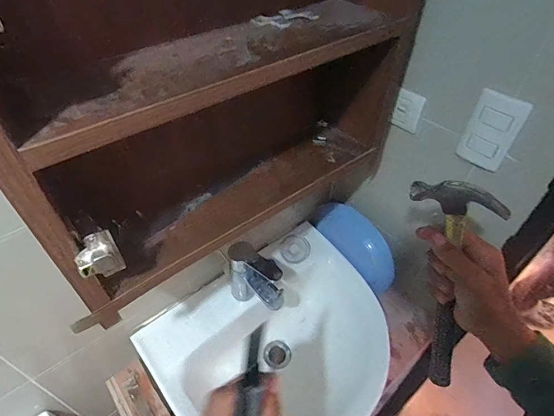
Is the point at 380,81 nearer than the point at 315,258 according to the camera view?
Yes

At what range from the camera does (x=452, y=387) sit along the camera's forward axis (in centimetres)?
123.4

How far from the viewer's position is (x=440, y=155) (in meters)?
0.606

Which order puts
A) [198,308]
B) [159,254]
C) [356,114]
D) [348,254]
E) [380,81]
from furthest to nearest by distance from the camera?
1. [348,254]
2. [198,308]
3. [356,114]
4. [380,81]
5. [159,254]

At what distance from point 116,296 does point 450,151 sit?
0.551 meters

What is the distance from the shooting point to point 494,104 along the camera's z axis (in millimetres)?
477

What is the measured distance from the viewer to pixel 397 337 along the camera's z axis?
0.759 metres

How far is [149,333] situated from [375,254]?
1.625 feet

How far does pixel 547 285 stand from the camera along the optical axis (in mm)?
1263

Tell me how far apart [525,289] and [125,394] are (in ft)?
4.557

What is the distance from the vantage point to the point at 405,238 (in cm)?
75.5

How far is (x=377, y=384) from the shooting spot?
2.218 ft

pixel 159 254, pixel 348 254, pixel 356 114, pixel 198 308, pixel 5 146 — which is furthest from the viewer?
pixel 348 254

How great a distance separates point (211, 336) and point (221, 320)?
0.036 meters

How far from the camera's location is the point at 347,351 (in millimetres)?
737

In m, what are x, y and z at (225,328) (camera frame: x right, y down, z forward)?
(-0.108, 0.253, 0.729)

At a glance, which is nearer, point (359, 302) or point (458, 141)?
point (458, 141)

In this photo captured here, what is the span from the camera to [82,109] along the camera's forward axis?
287 millimetres

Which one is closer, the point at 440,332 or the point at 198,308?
the point at 440,332

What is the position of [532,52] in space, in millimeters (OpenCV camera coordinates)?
(326, -198, 444)

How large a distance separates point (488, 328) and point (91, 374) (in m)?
0.822

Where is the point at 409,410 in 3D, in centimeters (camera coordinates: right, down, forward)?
(46.1, 70.4, 122.3)

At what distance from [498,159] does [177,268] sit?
0.476 metres
